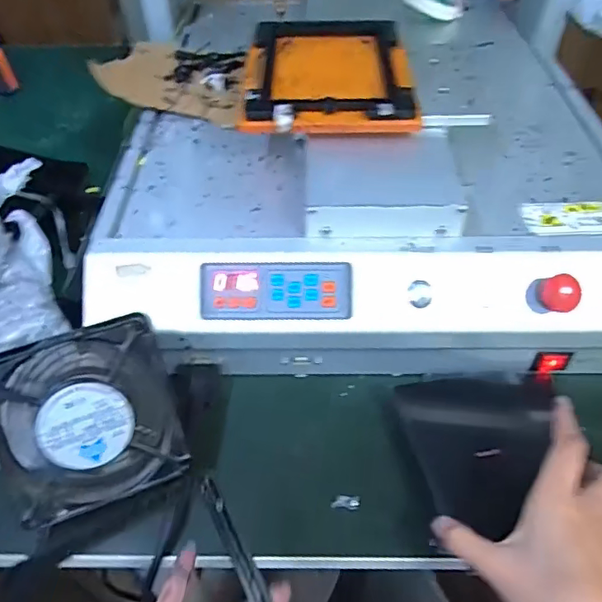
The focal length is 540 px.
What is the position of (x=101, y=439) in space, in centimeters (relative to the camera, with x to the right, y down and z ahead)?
(-13.9, 9.6, 37.3)

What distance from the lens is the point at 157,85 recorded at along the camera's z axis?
0.593 metres

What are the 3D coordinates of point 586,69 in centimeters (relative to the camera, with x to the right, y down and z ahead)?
(89.9, -72.7, 169.3)

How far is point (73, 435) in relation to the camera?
0.364 m

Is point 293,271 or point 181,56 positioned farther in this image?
point 181,56

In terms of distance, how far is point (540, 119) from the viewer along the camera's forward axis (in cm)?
53.0

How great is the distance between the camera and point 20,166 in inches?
21.36

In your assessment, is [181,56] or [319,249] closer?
[319,249]

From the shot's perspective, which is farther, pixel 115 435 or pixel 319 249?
pixel 319 249

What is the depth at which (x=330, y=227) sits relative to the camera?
1.373 feet

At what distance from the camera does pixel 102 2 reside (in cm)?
170.8

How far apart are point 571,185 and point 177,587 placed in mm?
429

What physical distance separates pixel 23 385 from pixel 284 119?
284 millimetres

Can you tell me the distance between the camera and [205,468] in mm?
417

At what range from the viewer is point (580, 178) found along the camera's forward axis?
468mm

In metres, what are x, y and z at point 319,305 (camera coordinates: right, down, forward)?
(0.014, 0.003, 0.407)

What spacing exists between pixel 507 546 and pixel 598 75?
1.789m

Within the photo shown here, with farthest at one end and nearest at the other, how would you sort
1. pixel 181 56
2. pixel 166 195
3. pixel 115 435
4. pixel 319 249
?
pixel 181 56
pixel 166 195
pixel 319 249
pixel 115 435

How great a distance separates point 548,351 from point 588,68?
1.622 meters

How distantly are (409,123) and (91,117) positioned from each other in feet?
1.856

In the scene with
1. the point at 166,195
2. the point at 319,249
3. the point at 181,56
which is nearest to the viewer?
the point at 319,249

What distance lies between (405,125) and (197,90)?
24.0 centimetres

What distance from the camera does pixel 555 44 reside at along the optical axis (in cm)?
65.4
